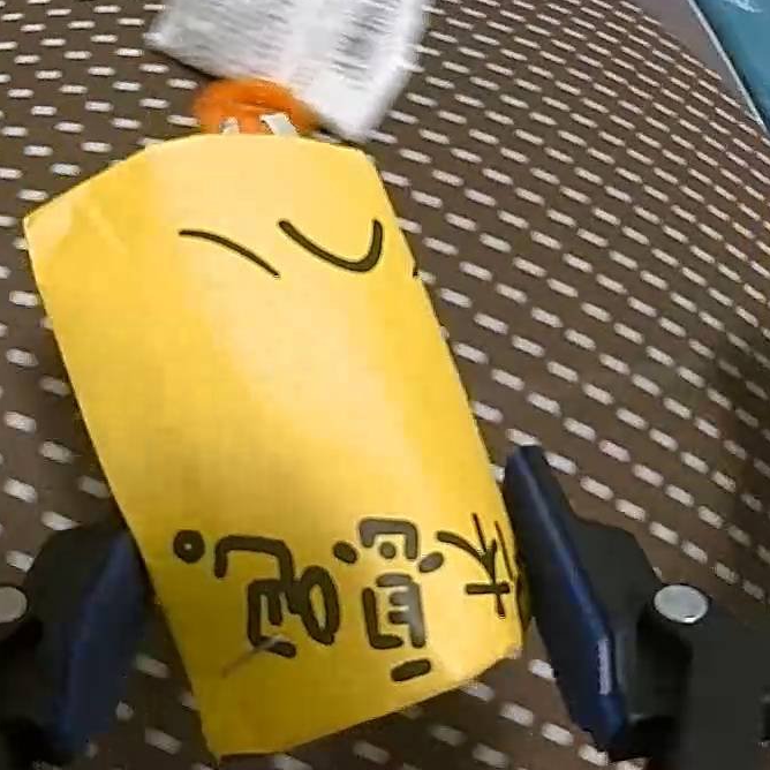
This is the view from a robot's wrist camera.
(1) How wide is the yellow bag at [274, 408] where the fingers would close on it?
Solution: Looks like 5.4cm.
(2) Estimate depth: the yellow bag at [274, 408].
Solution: That's 9.2cm.
